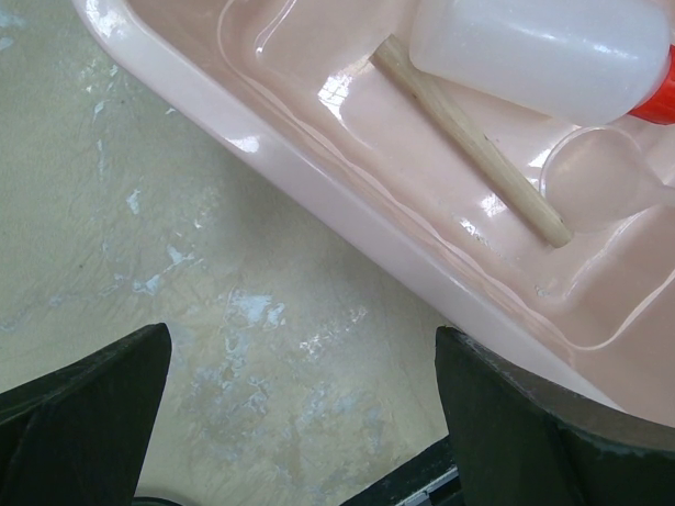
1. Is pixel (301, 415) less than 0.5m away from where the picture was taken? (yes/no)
Yes.
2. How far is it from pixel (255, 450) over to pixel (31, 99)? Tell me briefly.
~0.243m
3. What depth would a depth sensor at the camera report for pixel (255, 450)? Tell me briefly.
Around 0.305m.
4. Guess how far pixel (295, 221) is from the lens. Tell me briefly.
Its depth is about 0.269m.
